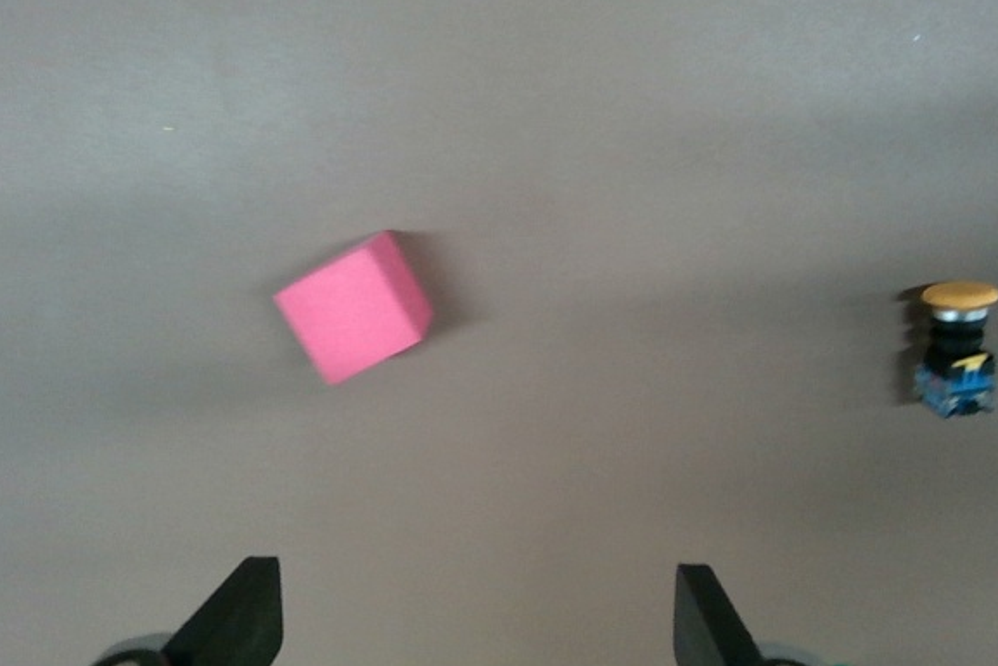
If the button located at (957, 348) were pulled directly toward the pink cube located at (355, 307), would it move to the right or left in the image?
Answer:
left
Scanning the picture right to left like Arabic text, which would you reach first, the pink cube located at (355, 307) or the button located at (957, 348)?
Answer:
the button
